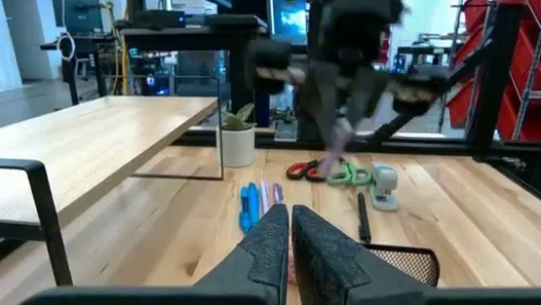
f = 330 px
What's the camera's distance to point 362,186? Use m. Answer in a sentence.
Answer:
Looking through the camera, point 362,186 is about 0.569 m away.
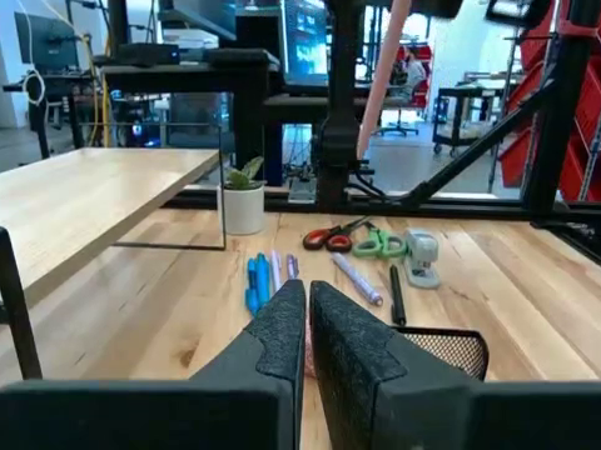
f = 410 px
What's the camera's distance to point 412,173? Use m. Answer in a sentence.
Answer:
Looking through the camera, point 412,173 is about 3.640 m away.
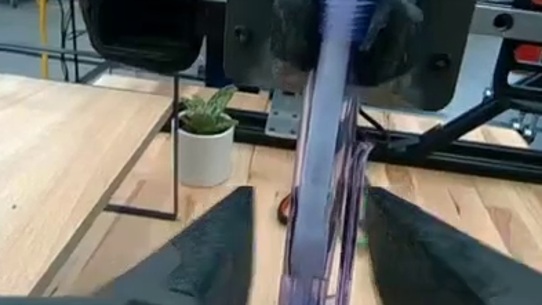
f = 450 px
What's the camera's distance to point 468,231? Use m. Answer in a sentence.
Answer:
Looking through the camera, point 468,231 is about 0.539 m away.
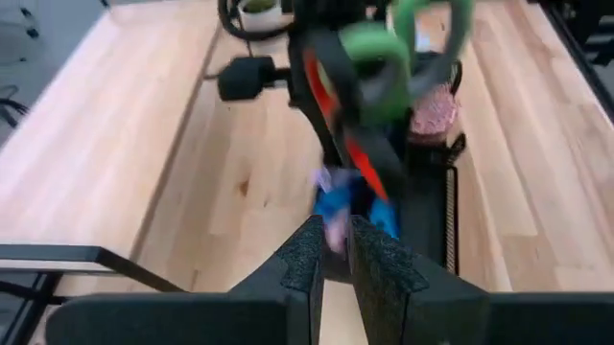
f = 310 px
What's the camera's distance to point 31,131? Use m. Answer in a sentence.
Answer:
Looking through the camera, point 31,131 is about 0.334 m away.
